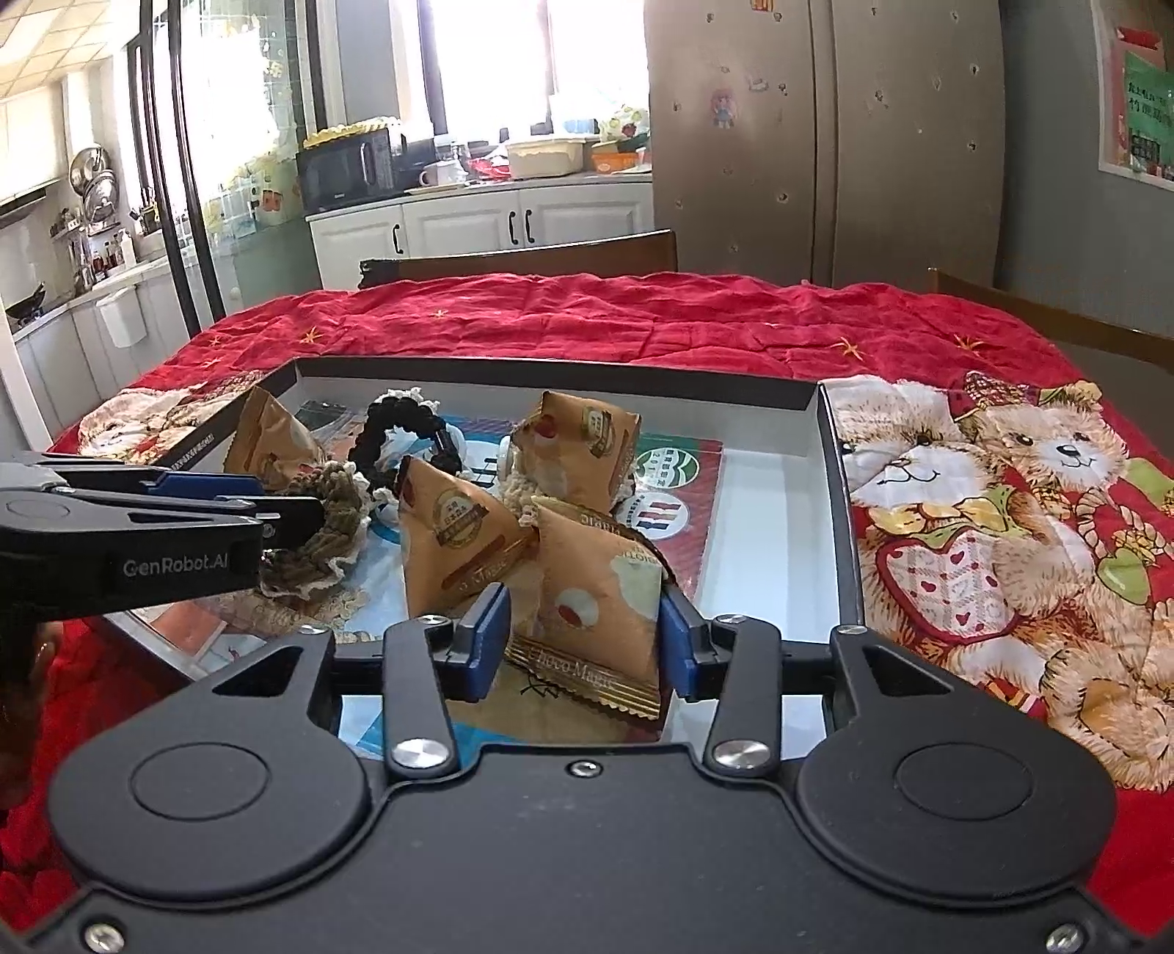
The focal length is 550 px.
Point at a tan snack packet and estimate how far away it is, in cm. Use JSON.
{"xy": [577, 445], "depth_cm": 19.2}
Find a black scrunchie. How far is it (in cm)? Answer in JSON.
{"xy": [389, 412], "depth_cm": 25.5}
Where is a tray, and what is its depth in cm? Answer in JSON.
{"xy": [780, 548], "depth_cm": 20.2}
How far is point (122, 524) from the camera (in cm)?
9.3
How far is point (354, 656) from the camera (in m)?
0.08
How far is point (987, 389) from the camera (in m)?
0.29
